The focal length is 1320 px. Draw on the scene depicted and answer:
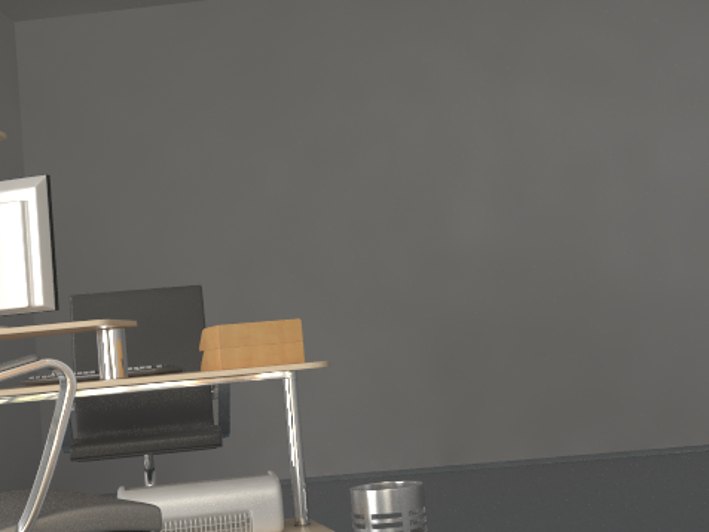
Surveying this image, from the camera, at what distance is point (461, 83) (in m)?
7.96

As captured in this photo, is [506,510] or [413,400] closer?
[506,510]

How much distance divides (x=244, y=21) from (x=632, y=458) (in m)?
3.49

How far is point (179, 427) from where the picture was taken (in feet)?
15.6

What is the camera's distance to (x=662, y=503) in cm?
561

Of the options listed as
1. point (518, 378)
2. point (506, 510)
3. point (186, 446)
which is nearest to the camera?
point (186, 446)

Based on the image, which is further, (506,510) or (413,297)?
(413,297)

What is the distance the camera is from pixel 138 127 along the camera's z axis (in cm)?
811

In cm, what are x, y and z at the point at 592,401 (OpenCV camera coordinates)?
(140, 80, 779)

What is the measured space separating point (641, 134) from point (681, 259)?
2.55 ft

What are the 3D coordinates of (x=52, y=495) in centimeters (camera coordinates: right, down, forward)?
(-52, 40, 229)

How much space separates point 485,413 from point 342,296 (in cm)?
110

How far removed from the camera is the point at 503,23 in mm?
7963

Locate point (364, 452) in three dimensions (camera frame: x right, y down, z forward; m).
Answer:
(0.06, 1.11, 7.88)

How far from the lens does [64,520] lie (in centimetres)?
204

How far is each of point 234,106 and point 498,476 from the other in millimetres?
2744

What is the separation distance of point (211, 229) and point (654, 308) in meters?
2.69

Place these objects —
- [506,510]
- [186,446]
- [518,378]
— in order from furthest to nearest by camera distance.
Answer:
[518,378], [506,510], [186,446]

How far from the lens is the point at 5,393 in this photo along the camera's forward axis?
3.40 m

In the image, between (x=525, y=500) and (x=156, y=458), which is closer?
(x=525, y=500)

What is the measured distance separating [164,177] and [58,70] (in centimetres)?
96

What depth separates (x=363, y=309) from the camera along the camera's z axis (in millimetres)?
7929

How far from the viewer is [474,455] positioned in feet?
25.7
